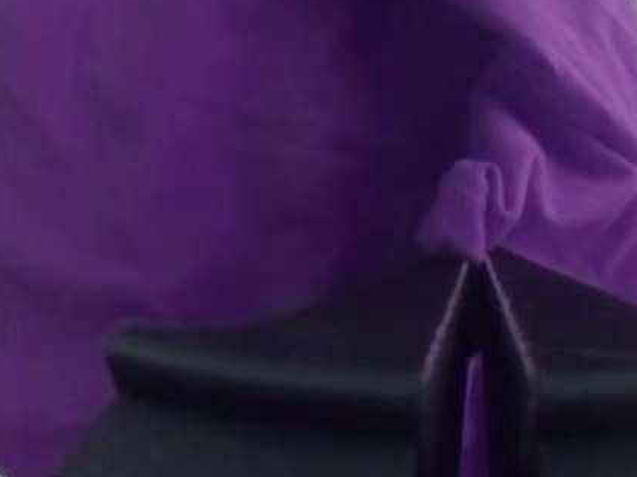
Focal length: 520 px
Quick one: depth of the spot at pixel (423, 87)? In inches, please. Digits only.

5.8

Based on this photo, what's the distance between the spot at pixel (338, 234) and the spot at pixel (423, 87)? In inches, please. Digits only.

2.0

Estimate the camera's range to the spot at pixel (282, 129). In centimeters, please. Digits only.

16.0

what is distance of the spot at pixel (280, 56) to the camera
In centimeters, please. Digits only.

16.1

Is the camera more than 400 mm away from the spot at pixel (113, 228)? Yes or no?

no

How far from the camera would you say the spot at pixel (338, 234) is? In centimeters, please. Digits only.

15.7

